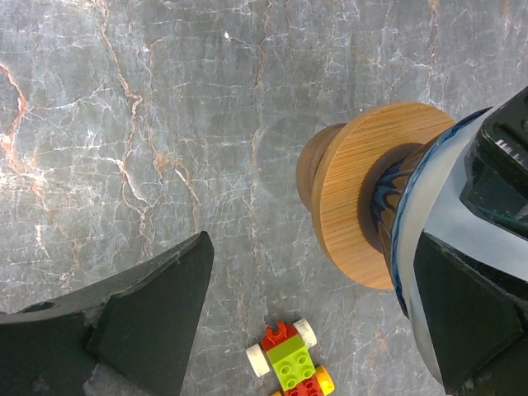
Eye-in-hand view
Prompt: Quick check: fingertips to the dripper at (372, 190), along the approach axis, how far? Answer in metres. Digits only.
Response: 0.032

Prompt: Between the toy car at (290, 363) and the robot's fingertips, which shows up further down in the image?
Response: The toy car at (290, 363)

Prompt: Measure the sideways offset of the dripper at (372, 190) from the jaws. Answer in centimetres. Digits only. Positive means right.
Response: 3.0

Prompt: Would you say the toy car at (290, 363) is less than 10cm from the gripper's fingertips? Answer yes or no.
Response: No

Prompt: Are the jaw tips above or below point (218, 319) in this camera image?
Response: Above

